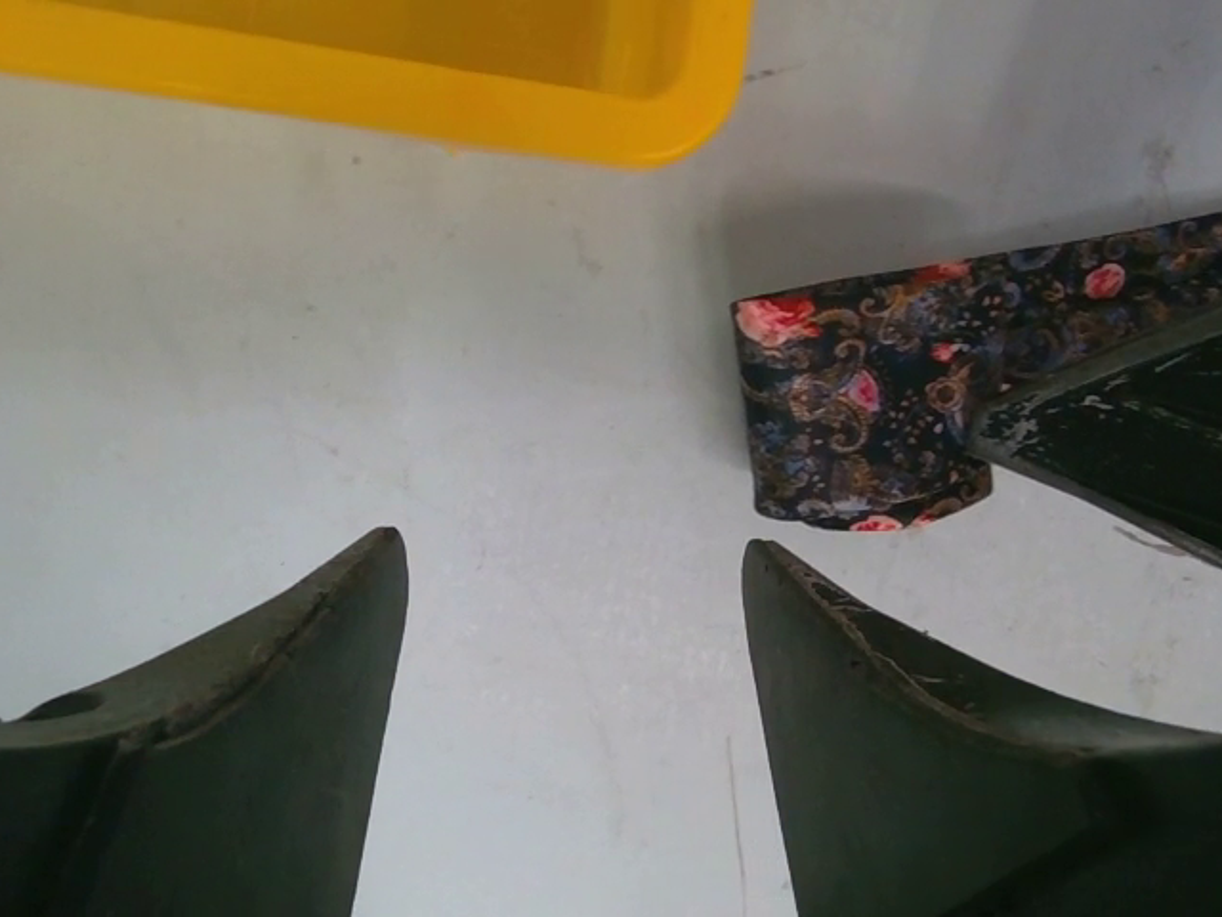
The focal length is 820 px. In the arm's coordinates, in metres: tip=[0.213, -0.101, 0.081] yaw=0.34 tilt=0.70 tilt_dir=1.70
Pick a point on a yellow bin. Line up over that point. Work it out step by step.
Yellow bin: at (606, 106)
Spot straight below the gripper: (521, 471)
Offset right in the image ≈ 0.009 m
Offset up in the image ≈ 0.080 m
Image right, in the arm's axes = (cos(yaw), sin(yaw)) = (cos(0.34), sin(0.34)) = (0.943, 0.333)
Image up, in the arm's axes = (-sin(yaw), cos(yaw)) = (-0.333, 0.943)
Move = offset right × image right + offset up × image up = 0.009 × (0.943, 0.333) + 0.080 × (-0.333, 0.943) = (-0.018, 0.078) m
Goal = tip + move = (0.213, -0.101) + (-0.018, 0.078) = (0.195, -0.023) m
Distance to move = √((-0.018)² + 0.078²) = 0.080 m
Lined up already (within 0.02 m)? 0.080 ≥ 0.02, so no
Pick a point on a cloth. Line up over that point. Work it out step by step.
Cloth: at (875, 354)
Spot straight below the gripper: (521, 471)
Offset right in the image ≈ 0.088 m
Offset up in the image ≈ 0.032 m
Image right, in the arm's axes = (cos(yaw), sin(yaw)) = (cos(0.34), sin(0.34)) = (0.943, 0.333)
Image up, in the arm's axes = (-sin(yaw), cos(yaw)) = (-0.333, 0.943)
Move = offset right × image right + offset up × image up = 0.088 × (0.943, 0.333) + 0.032 × (-0.333, 0.943) = (0.072, 0.059) m
Goal = tip + move = (0.213, -0.101) + (0.072, 0.059) = (0.285, -0.042) m
Distance to move = √(0.072² + 0.059²) = 0.093 m
Lined up already (within 0.02 m)? 0.093 ≥ 0.02, so no
